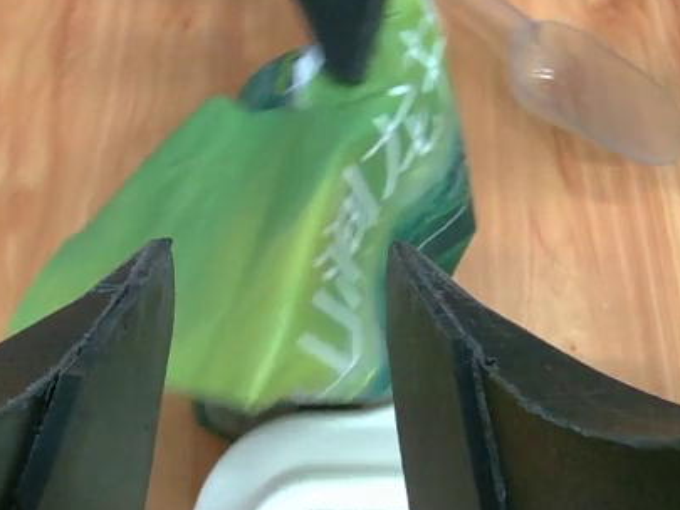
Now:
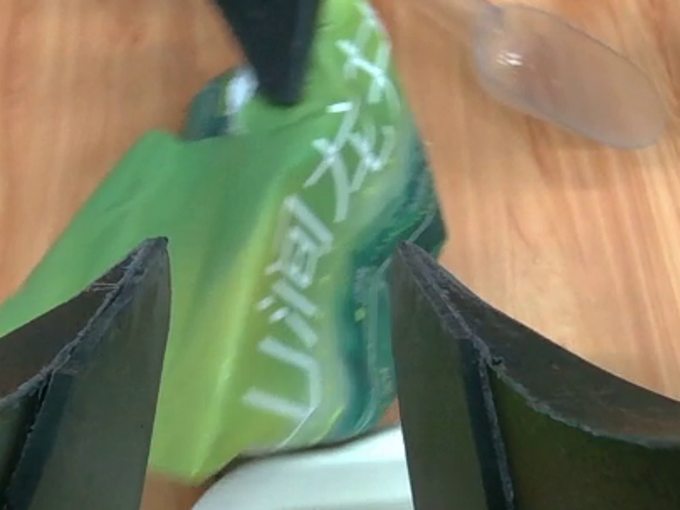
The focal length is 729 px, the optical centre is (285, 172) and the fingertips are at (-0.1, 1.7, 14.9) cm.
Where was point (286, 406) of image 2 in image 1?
[332, 355]
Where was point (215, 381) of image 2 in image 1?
[273, 325]
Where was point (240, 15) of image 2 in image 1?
out of view
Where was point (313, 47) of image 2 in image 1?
[378, 34]
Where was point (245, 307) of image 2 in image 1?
[303, 262]
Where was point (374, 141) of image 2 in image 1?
[425, 126]
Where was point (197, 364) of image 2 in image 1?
[256, 309]
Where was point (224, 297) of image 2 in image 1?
[284, 250]
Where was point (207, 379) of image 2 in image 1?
[265, 323]
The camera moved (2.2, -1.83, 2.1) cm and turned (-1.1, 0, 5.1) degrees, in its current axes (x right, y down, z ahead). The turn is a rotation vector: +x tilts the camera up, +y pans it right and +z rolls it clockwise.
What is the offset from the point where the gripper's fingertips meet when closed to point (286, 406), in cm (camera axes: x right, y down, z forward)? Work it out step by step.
In image 1: (332, 355)
Lens distortion: small
Corrected for the turn = (332, 355) rotated by (1.1, 0, -5.1) degrees = (347, 335)
Disparity in y = 335 - 406 = -71 px
Pixels from centre = 335 - 172 = 163 px
Depth = (focal length * move down - pixels from centre * move ahead) / disparity = (729 * (-1.83) - 163 * 2.1) / (-71) = (-1334.07 - 342.3) / (-71) = -1676.37 / (-71) = 23.6 cm
Right of the camera = (x - centre x) * depth / focal length = (286 - 285) * 23.6 / 729 = 0.0 cm
Down from the camera = (y - centre y) * depth / focal length = (406 - 172) * 23.6 / 729 = 7.6 cm
Offset = (right, down, depth) - fingertips = (0.0, 7.6, 23.6) - (-0.1, 1.7, 14.9) = (0.1, 5.9, 8.7) cm
Is that point where the fingertips would close? no
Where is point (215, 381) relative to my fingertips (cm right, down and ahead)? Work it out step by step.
In image 1: (273, 325)
Lens distortion: small
Corrected for the turn = (273, 325) rotated by (1.1, 0, -5.1) degrees = (286, 311)
Disparity in x = 286 - 215 = 71 px
Pixels from centre = 286 - 285 = 1 px
Depth = (focal length * move right - pixels from centre * move ahead) / disparity = (729 * 2.2 - 1 * 2.1) / 71 = (1603.8 - 2.1) / 71 = 1601.7 / 71 = 22.6 cm
Right of the camera = (x - centre x) * depth / focal length = (215 - 285) * 22.6 / 729 = -2.2 cm
Down from the camera = (y - centre y) * depth / focal length = (381 - 172) * 22.6 / 729 = 6.5 cm
Offset = (right, down, depth) - fingertips = (-2.2, 6.5, 22.6) - (-0.1, 1.7, 14.9) = (-2.1, 4.8, 7.7) cm
Is that point where the fingertips would close? no
